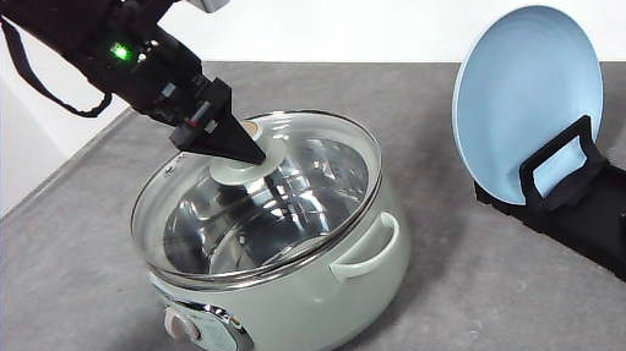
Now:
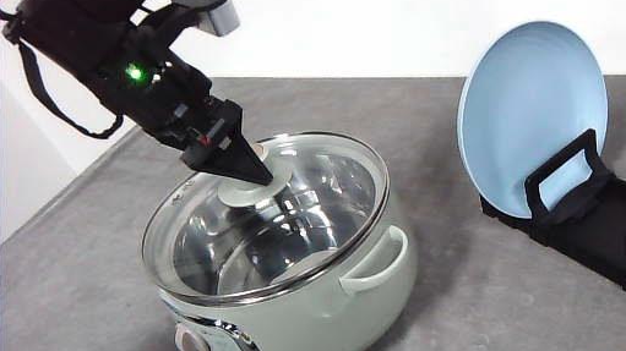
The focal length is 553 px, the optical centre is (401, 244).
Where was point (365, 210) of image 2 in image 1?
[357, 196]
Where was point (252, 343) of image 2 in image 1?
[242, 327]
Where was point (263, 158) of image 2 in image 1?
[256, 137]
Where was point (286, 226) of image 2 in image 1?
[277, 212]
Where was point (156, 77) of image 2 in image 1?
[141, 57]
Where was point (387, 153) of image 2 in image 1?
[381, 139]
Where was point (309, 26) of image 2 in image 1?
[302, 9]
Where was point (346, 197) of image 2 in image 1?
[338, 182]
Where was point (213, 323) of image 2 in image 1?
[203, 307]
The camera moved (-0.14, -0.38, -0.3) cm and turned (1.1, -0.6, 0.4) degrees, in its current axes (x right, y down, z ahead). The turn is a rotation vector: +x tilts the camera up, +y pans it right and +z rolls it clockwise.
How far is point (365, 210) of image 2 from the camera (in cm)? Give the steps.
Same point in image 1: (357, 196)
Lens distortion: small
Without the rotation = (357, 196) rotated by (-1.1, 0.6, -0.4) degrees = (363, 207)
Disparity in y = 207 - 210 = -3 px, too small to triangulate
Estimated depth ≈ 58.6 cm
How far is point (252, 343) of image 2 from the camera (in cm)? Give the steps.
Same point in image 1: (242, 327)
Lens distortion: small
Without the rotation = (242, 327) rotated by (-1.1, 0.6, -0.4) degrees = (248, 339)
Disparity in x = 248 - 252 = -4 px, too small to triangulate
Estimated depth ≈ 47.1 cm
